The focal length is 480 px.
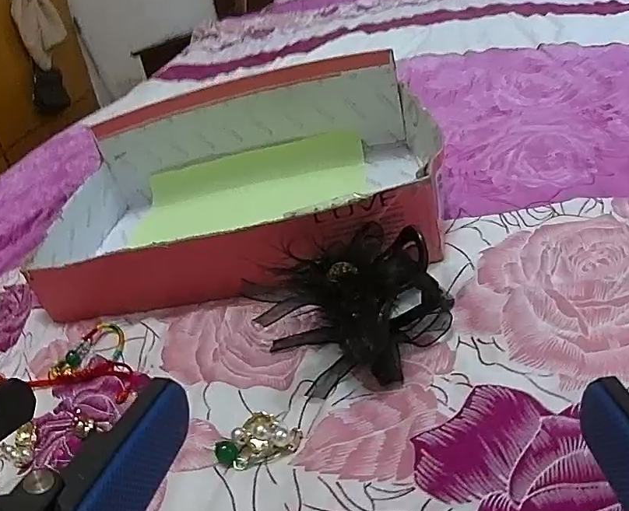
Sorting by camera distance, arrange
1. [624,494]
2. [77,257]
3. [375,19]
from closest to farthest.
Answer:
[624,494]
[77,257]
[375,19]

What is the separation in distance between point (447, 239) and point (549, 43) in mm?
494

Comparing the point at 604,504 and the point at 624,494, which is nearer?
the point at 624,494

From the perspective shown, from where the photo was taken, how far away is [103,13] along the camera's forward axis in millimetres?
2130

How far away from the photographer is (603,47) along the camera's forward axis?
20.65 inches

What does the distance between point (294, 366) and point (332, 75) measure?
22.7 centimetres

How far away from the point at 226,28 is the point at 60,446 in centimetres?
152.2

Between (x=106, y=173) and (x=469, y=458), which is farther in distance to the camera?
(x=106, y=173)

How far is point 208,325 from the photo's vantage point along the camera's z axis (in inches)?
10.04

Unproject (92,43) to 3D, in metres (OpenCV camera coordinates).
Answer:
(-1.259, -1.133, 2.240)

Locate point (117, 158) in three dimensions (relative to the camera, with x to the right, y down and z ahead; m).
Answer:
(-0.181, -0.086, 0.403)

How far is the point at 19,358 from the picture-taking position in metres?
0.273

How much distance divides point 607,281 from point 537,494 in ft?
0.388

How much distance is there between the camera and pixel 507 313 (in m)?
0.203

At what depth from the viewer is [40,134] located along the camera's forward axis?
2.018 m

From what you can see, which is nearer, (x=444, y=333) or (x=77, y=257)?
(x=444, y=333)

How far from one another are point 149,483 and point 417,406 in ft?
0.379

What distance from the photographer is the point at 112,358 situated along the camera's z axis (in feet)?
0.834

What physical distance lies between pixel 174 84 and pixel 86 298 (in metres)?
0.799

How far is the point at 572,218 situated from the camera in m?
0.247

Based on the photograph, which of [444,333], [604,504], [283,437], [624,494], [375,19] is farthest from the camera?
[375,19]

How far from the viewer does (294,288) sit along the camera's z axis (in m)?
0.245

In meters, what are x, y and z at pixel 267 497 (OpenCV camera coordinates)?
(-0.020, 0.089, 0.160)
